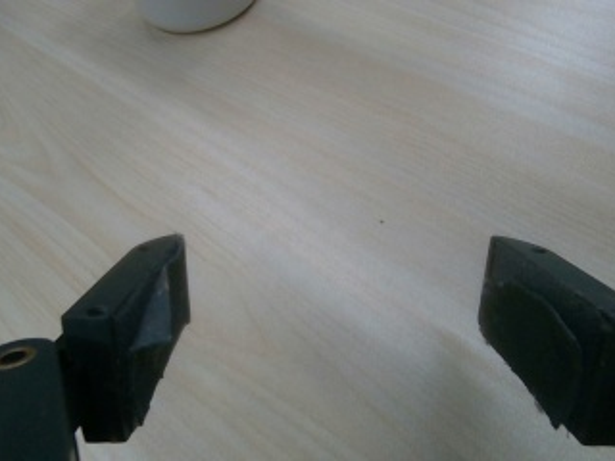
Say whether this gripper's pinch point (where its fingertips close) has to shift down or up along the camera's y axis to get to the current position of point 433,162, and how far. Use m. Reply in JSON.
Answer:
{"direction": "up", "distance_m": 0.034}

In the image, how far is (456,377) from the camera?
123mm

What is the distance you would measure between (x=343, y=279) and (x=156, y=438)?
7.6 cm

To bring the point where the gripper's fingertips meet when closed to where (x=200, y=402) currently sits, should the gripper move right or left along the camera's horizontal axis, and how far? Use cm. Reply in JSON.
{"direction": "left", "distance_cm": 3.8}

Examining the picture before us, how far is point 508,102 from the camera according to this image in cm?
16.6

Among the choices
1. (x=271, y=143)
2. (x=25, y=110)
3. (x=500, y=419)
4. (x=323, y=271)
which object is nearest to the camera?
(x=500, y=419)

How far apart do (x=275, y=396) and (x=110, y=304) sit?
2.91 inches

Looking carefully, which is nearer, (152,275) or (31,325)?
(152,275)

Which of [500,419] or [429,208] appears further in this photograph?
[429,208]

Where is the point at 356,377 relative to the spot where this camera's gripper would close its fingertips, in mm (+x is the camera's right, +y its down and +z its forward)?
(9, 36, 14)

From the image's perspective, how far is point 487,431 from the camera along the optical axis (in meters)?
0.115

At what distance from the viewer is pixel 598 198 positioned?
0.469 ft

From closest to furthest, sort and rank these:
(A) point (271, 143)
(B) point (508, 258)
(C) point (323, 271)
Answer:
(B) point (508, 258)
(C) point (323, 271)
(A) point (271, 143)

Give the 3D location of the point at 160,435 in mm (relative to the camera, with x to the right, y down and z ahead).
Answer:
(-45, 62, 125)

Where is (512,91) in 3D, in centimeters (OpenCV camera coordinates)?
(8.1, -5.6, 16.8)

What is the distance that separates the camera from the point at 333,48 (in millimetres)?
194

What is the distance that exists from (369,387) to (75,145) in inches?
6.47

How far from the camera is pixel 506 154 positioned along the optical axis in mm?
155

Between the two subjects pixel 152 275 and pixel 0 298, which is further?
pixel 0 298

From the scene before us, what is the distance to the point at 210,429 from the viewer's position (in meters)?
0.124

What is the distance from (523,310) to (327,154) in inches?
3.93

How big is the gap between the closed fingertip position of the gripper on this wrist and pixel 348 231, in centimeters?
3.9

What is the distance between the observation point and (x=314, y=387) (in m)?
0.126

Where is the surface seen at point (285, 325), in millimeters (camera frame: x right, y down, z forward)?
(-7, 31, 136)

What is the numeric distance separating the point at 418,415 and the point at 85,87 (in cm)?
20.9

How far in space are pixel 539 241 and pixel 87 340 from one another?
134 millimetres

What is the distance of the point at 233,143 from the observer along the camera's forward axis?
0.175 meters
